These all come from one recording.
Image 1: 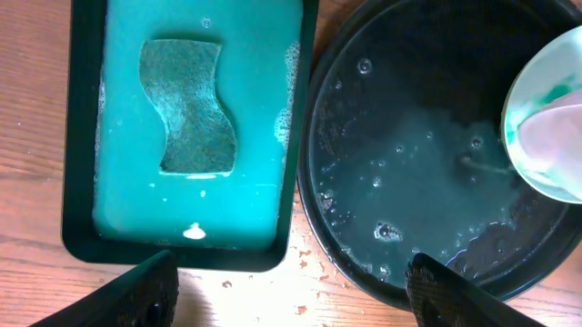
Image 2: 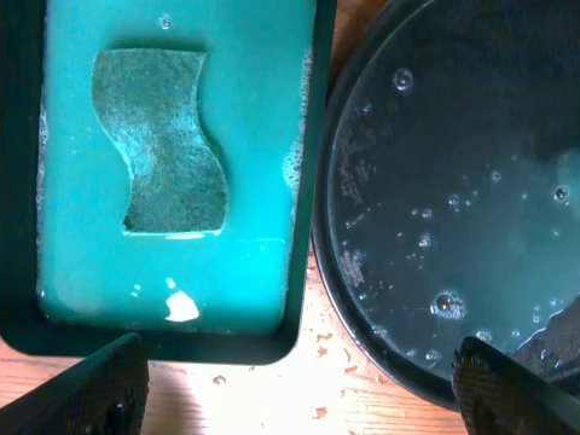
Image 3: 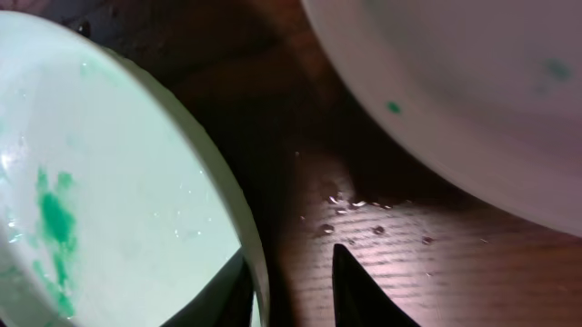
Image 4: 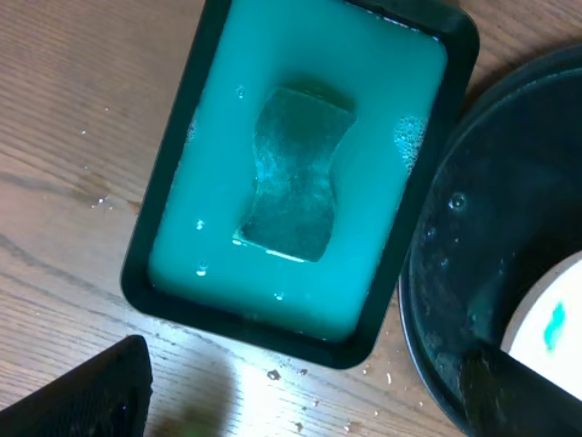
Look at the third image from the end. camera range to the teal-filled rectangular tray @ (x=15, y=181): 247 mm
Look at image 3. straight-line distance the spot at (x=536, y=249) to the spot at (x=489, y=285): 20 mm
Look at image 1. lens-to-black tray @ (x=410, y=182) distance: 315 mm
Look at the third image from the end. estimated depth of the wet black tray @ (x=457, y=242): 300 mm
